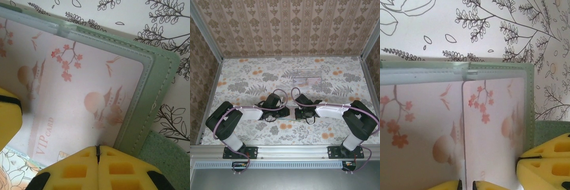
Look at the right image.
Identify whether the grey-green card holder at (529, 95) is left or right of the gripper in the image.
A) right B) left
A)
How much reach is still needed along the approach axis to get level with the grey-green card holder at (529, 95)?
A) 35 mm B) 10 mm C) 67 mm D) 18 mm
C)
